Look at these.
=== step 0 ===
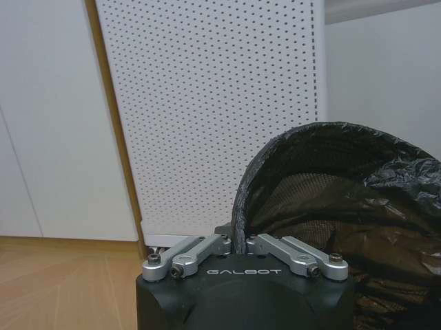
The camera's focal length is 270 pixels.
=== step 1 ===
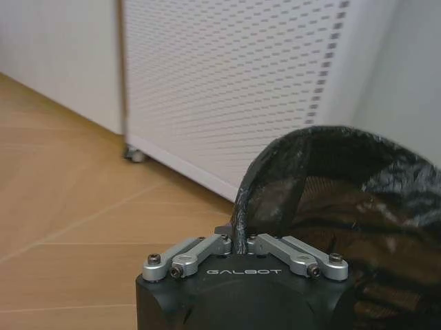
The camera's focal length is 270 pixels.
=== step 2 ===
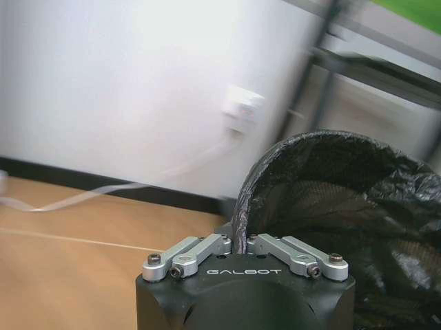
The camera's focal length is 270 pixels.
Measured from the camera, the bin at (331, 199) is 28.2 centimetres away.
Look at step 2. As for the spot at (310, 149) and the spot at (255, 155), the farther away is the spot at (255, 155).
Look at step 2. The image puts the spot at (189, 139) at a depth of 84.9 centimetres.
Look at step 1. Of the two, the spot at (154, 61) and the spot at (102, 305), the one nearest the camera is the spot at (102, 305).
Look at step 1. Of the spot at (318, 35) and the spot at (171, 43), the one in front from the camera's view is the spot at (318, 35).
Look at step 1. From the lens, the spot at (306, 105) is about 47.4 centimetres away.
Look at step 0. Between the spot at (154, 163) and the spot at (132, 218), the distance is 20.6 centimetres.
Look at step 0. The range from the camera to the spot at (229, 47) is 63.0 centimetres.
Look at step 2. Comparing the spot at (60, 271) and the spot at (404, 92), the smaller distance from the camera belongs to the spot at (60, 271).
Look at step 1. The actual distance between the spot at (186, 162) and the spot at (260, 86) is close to 29.3 centimetres.
